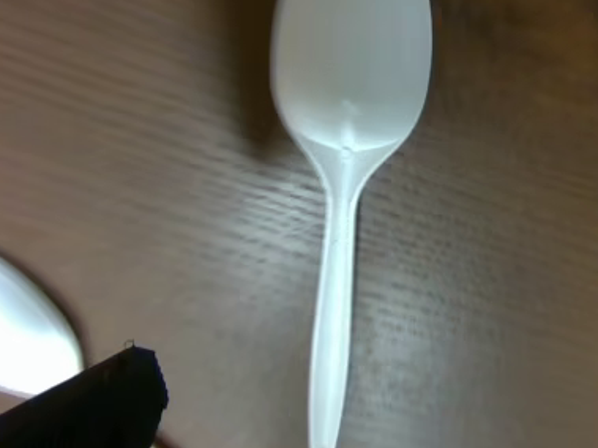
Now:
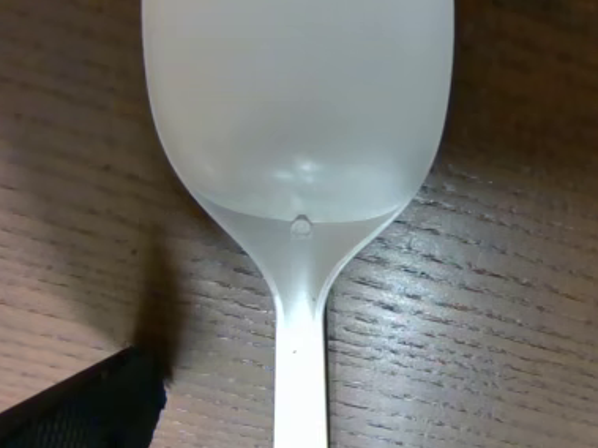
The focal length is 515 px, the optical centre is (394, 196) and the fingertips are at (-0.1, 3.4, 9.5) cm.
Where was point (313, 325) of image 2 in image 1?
[348, 219]
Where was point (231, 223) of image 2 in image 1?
[306, 144]
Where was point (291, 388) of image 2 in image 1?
[330, 270]
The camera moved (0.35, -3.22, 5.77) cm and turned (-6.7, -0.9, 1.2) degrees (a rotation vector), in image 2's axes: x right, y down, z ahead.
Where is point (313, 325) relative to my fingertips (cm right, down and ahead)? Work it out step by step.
Match in image 1: (348, 219)
Lens distortion: small
Without the rotation = (348, 219) rotated by (6.7, 0.9, -1.2) degrees = (356, 160)
Shift in y = 160 - 325 = -165 px
Pixels from centre = 160 - 196 = -36 px
Depth = (focal length × move down - pixels from centre × move ahead) / shift = (515 × (-3.22) - (-36) × 5.77) / (-165) = (-1658.3 - (-207.72)) / (-165) = -1450.58 / (-165) = 8.8 cm
Right of the camera = (x - centre x) × depth / focal length = (313 - 394) × 8.8 / 515 = -1.4 cm
Down from the camera = (y - centre y) × depth / focal length = (325 - 196) × 8.8 / 515 = 2.2 cm
From the fingertips = (right, down, depth) - fingertips = (-1.4, 2.2, 8.8) - (-0.1, 3.4, 9.5) = (-1.3, -1.2, -0.7) cm
If I closed now, would that point be between the fingertips? maybe
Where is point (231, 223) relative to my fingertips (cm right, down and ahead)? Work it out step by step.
Match in image 1: (306, 144)
Lens distortion: small
Without the rotation = (306, 144) rotated by (6.7, 0.9, -1.2) degrees = (311, 84)
Shift in y = 84 - 223 = -139 px
Pixels from centre = 84 - 196 = -112 px
Depth = (focal length × move down - pixels from centre × move ahead) / shift = (515 × (-3.22) - (-112) × 5.77) / (-139) = (-1658.3 - (-646.24)) / (-139) = -1012.06 / (-139) = 7.3 cm
Right of the camera = (x - centre x) × depth / focal length = (231 - 394) × 7.3 / 515 = -2.3 cm
Down from the camera = (y - centre y) × depth / focal length = (223 - 196) × 7.3 / 515 = 0.4 cm
From the fingertips = (right, down, depth) - fingertips = (-2.3, 0.4, 7.3) - (-0.1, 3.4, 9.5) = (-2.2, -3.0, -2.2) cm
If I closed now, would that point be between the fingertips? no
